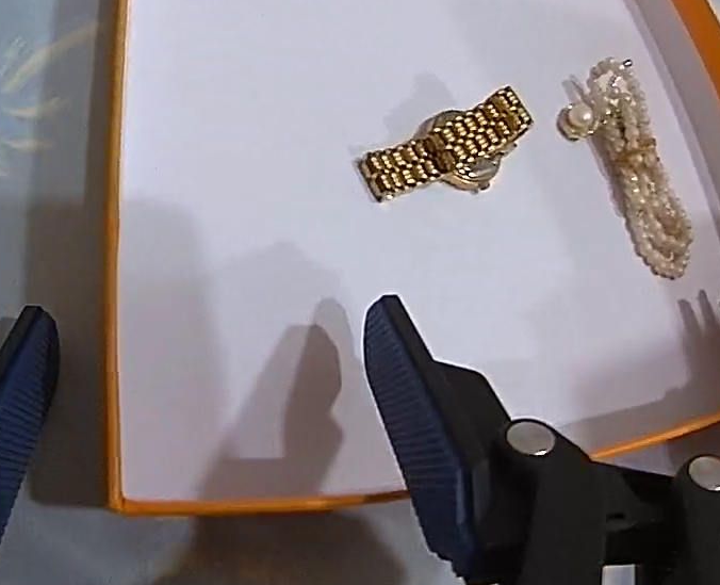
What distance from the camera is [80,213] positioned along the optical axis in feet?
0.431

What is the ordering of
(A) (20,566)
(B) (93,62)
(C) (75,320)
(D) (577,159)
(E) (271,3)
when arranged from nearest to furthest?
1. (A) (20,566)
2. (C) (75,320)
3. (B) (93,62)
4. (E) (271,3)
5. (D) (577,159)

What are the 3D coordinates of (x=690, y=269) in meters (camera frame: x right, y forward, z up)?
(0.108, 0.195, 0.002)

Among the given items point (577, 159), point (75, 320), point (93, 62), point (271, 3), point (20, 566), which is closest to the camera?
point (20, 566)

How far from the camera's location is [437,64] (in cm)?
18.5

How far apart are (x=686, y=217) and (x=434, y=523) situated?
142 mm

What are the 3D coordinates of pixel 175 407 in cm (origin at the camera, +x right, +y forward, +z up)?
(-3.5, 12.4, -2.3)

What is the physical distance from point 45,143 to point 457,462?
11.3 cm

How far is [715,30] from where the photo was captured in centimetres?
20.5

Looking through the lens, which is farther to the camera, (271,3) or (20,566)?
(271,3)

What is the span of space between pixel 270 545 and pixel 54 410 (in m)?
0.048

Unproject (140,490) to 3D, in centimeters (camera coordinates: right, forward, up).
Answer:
(-3.9, 11.5, -3.9)

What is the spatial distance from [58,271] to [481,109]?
11.5 centimetres

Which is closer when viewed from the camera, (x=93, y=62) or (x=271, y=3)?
(x=93, y=62)

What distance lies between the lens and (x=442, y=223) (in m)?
0.165

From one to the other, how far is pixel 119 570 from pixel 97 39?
0.128 meters

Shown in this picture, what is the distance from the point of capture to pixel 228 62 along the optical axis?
0.523 ft

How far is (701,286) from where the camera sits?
0.194 meters

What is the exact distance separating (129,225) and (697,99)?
0.205 metres

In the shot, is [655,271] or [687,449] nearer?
[687,449]

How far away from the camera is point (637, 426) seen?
6.47 inches

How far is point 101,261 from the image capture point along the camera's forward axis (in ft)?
0.423

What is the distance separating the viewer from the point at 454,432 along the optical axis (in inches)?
3.55
